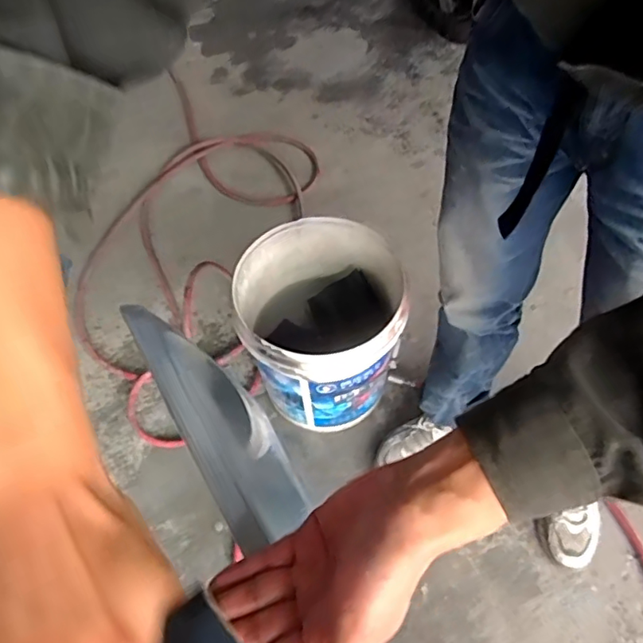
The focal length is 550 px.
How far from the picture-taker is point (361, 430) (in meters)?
1.21

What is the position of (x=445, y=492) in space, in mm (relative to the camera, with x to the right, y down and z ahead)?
(64, 89, 289)

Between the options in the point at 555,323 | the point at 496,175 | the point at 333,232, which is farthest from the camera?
the point at 555,323

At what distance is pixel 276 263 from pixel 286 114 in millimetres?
839

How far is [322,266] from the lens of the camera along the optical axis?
116.1cm

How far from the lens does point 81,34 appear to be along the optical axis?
20.8cm

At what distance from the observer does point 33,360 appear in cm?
22.0

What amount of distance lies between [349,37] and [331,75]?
22.2cm

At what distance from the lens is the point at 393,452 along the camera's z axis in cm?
113.8

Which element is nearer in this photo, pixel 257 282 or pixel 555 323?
pixel 257 282

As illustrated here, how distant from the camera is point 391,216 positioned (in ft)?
4.97

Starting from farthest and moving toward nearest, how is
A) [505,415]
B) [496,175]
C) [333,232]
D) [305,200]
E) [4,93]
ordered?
1. [305,200]
2. [333,232]
3. [496,175]
4. [505,415]
5. [4,93]

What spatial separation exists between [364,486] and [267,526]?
2.381 feet

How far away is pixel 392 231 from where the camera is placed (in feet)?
4.86

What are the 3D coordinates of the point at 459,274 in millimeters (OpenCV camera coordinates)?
(195, -67, 785)

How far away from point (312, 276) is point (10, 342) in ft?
3.18

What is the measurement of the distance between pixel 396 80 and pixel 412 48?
0.17 meters

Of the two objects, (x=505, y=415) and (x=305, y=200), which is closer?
(x=505, y=415)

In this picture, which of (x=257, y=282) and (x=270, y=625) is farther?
(x=257, y=282)

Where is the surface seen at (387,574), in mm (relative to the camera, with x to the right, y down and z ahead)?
(32, 122, 268)

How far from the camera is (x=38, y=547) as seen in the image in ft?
0.66

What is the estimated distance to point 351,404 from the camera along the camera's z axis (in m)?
1.11

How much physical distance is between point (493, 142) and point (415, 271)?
31.42 inches
